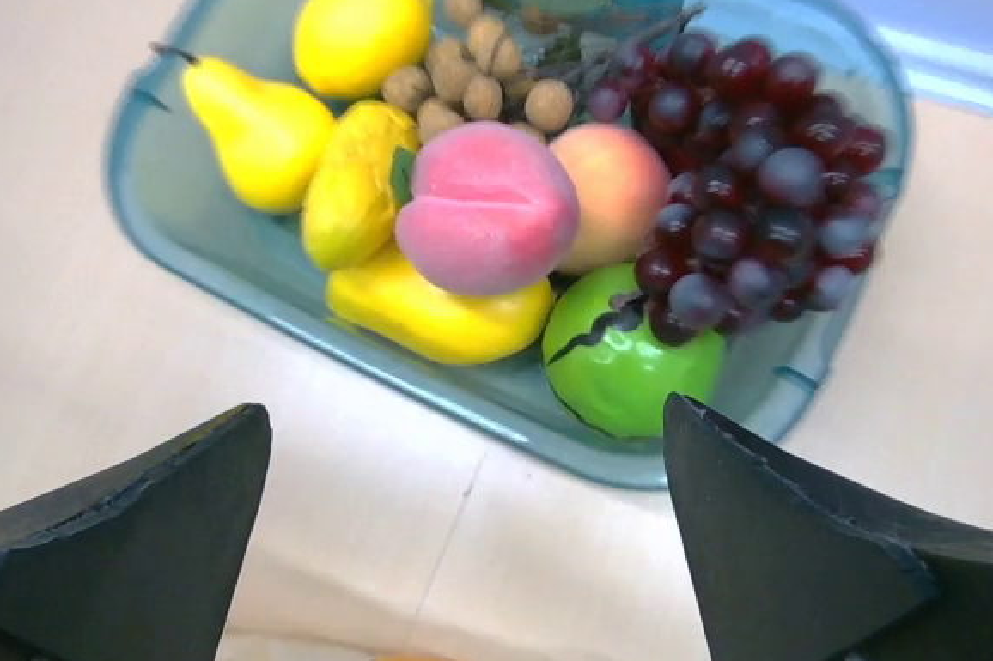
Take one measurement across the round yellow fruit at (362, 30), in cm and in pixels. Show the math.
True span ~ 7.6 cm
Edge pixels: (292, 30), (430, 30)
Span in the image = 430 - 292 = 138 px
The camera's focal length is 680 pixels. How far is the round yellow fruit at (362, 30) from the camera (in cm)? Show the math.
Distance from the camera = focal length * true span / span in the image = 680 * 7.6 / 138 = 37.4 cm
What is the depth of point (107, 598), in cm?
8.6
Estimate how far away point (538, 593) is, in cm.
33.7
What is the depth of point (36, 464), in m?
0.39
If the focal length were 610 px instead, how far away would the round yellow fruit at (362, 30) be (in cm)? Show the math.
Distance from the camera = focal length * true span / span in the image = 610 * 7.6 / 138 = 33.6 cm
